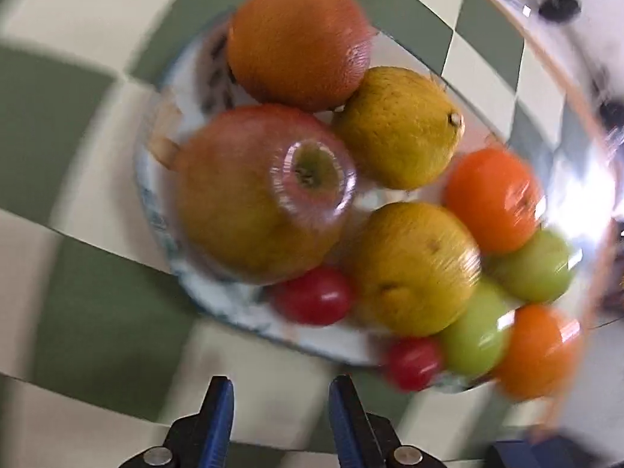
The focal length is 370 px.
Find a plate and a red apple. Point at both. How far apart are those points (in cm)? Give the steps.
Plate: pixel (228, 308), depth: about 15.7 cm
Red apple: pixel (264, 194), depth: about 11.2 cm
Gap across the image: about 4.1 cm
Depth gap = 15.7 - 11.2 = 4.5 cm
Straight-line distance = sqrt(gap across the image^2 + depth gap^2) = sqrt(4.1^2 + 4.5^2) = 6.1 cm
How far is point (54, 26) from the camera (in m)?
0.116
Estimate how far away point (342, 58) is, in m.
0.110
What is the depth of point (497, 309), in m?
0.181
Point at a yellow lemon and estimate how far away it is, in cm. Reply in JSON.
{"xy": [414, 266], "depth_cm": 14.8}
